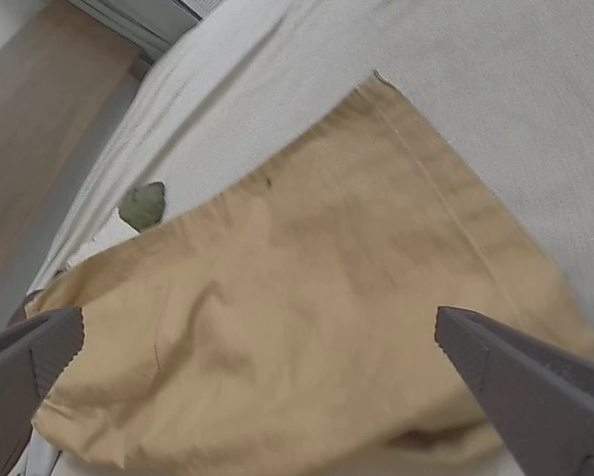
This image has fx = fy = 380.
Checking: how far is point (304, 121) from my camera right now? (in cm) Digits only.
34.9
Would you say point (57, 326) sits under 20 cm away from the camera? Yes or no?
Yes.
Tell me if point (579, 334) is beyond 20 cm from the camera. Yes or no?
No.
dist point (143, 54) to point (242, 188)? (in cm) Digits only.
122.4
If I drew a straight line from point (579, 334) to point (370, 150), how long would it be? (in cm) Digits only.
17.7
